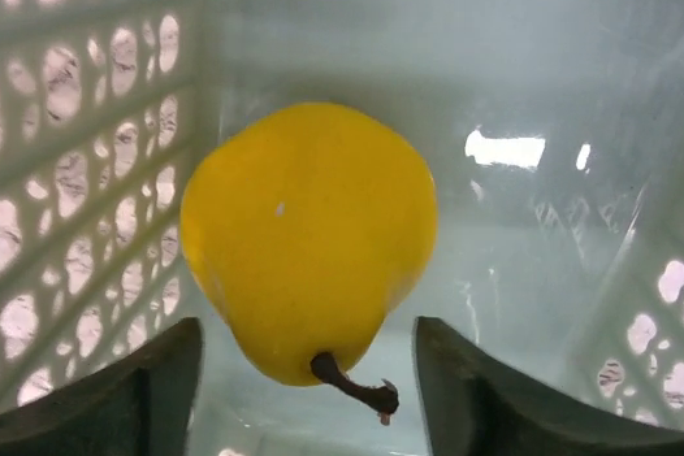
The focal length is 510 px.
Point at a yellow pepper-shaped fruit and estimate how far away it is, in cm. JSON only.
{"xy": [310, 209], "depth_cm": 14.0}
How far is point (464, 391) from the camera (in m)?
0.096
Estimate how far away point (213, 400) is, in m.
0.259
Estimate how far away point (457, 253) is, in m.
0.191
